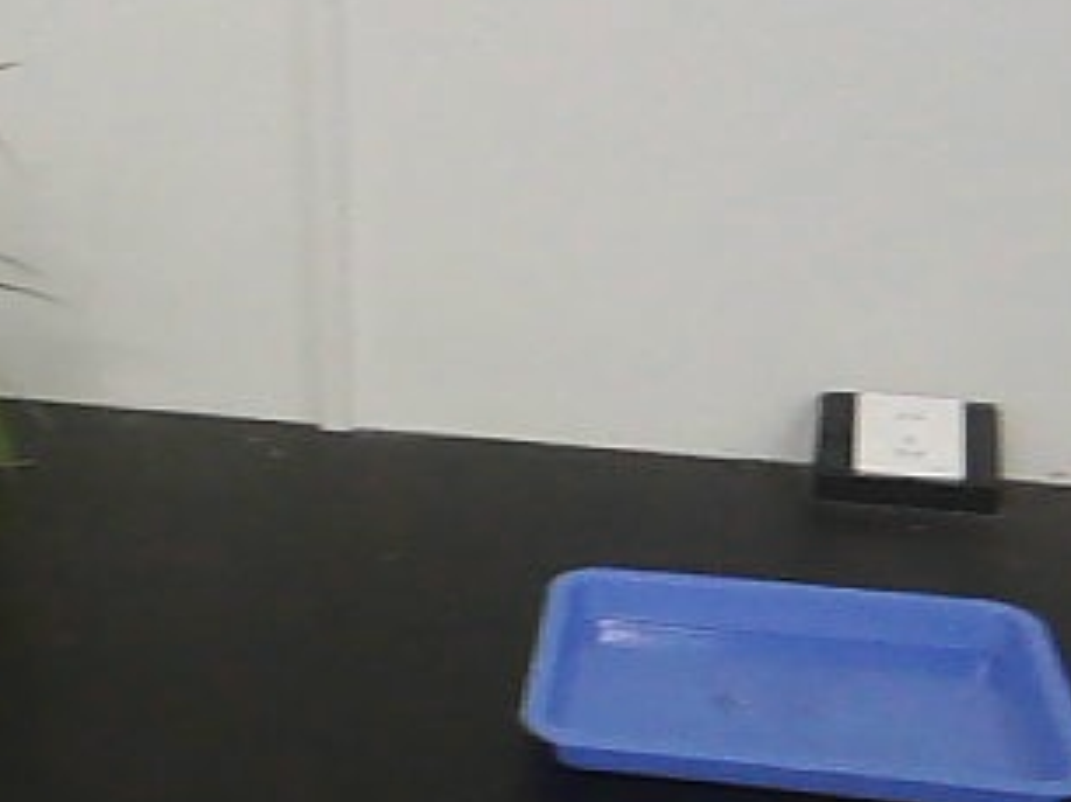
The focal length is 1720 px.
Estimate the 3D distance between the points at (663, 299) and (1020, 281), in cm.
29.3
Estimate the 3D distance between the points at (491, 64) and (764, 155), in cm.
23.8
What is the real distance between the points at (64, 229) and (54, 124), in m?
0.093
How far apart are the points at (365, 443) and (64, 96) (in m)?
0.403
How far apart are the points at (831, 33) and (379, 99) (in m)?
0.370
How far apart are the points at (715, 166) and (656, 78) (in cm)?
8.6
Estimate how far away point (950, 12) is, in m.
1.355
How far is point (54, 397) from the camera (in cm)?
163.3
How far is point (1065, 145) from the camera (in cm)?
137.8
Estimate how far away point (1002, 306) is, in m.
1.433
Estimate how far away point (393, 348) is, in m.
1.547
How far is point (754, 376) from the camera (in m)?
1.489
